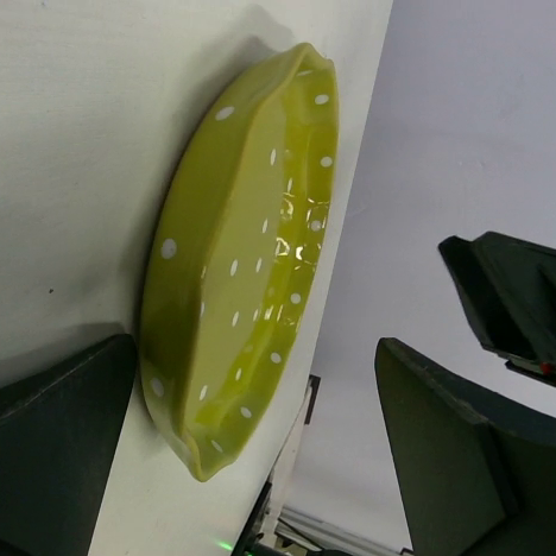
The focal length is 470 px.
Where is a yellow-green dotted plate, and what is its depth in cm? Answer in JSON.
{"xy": [241, 228], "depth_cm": 20.2}
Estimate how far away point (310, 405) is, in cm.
76.5
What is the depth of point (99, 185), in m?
0.114
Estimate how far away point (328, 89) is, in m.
0.208
